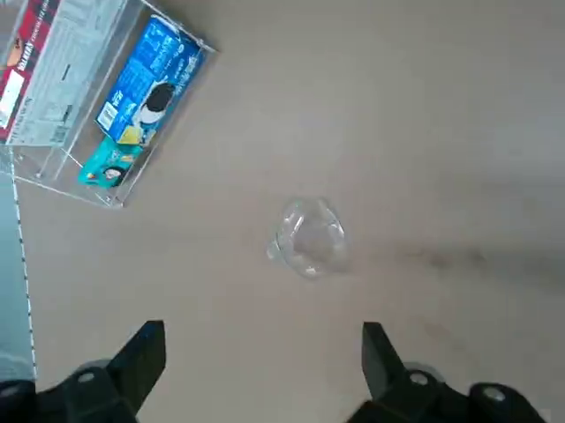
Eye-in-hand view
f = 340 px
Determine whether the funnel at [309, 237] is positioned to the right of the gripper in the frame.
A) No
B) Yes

B)

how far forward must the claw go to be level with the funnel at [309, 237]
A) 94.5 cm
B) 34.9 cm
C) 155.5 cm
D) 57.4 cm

B)

